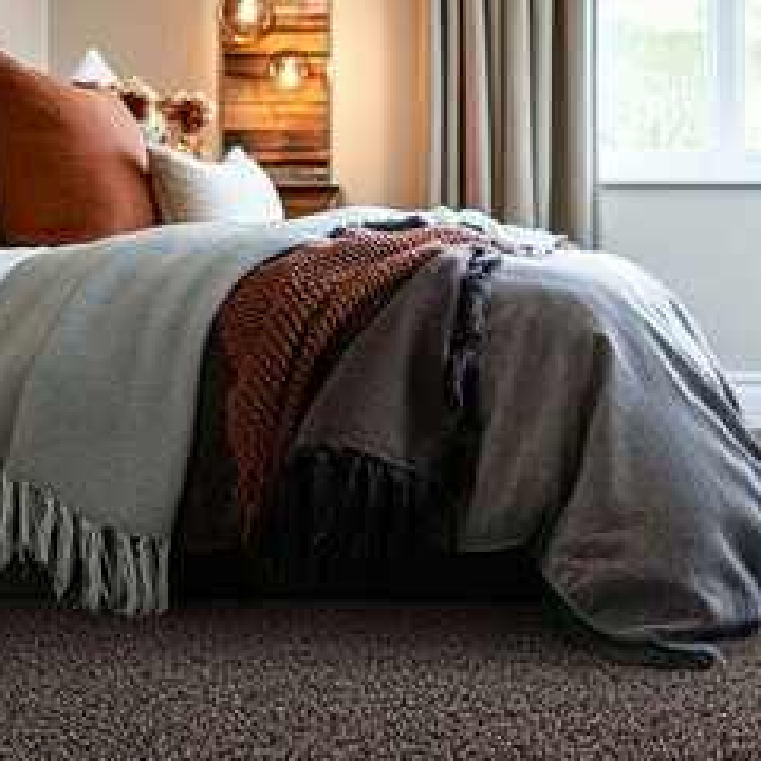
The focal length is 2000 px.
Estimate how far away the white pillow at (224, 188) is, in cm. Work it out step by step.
Endpoints: (151, 191), (277, 190)
Physical span ≈ 26.0 cm
Span in the image = √((277 - 151)² + (191 - 190)²) = 126 px
Distance from the camera = focal length · physical span / span in the image = 2000 · 26.0 / 126 = 412.7 cm
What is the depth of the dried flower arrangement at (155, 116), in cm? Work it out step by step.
Endpoints: (107, 87), (213, 118)
Physical span ≈ 28.1 cm
Span in the image = √((213 - 107)² + (118 - 87)²) = 110 px
Distance from the camera = focal length · physical span / span in the image = 2000 · 28.1 / 110 = 510.9 cm
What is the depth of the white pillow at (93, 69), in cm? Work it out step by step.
Endpoints: (68, 78), (118, 78)
Physical span ≈ 12.5 cm
Span in the image = 118 - 68 = 50 px
Distance from the camera = focal length · physical span / span in the image = 2000 · 12.5 / 50 = 500.0 cm
